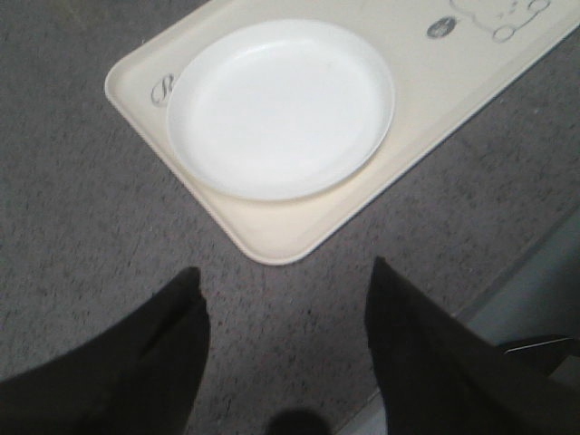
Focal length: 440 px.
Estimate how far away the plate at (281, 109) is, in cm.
35.8
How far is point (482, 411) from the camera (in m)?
0.066
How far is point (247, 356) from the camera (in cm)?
28.5
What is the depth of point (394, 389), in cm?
9.9
